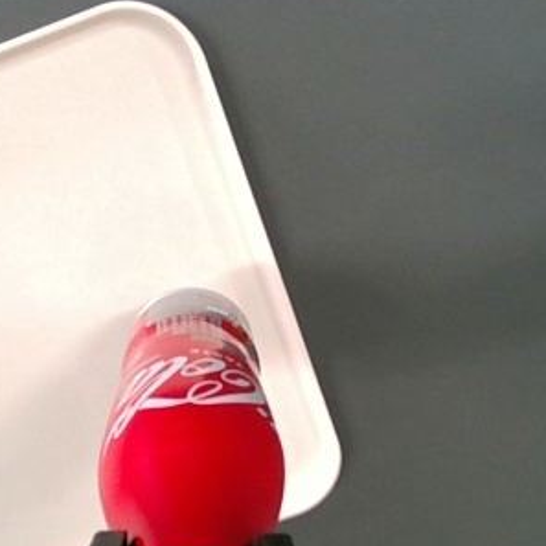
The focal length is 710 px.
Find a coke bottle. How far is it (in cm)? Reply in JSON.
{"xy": [190, 475], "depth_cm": 16.1}
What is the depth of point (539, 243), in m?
0.346
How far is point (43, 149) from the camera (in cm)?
31.9
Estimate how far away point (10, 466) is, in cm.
36.8
